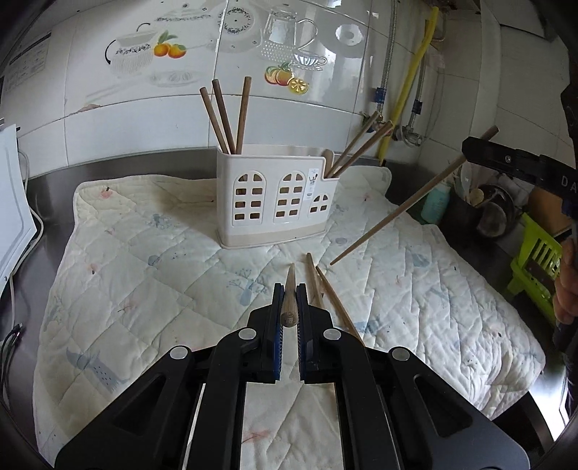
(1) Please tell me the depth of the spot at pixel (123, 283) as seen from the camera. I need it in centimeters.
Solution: 22.4
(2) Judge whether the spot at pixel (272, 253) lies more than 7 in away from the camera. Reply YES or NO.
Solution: YES
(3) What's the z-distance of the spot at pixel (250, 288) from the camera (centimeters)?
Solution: 26.8
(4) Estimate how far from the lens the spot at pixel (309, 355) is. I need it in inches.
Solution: 2.8
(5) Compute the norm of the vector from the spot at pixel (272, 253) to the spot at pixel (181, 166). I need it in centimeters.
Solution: 24.7
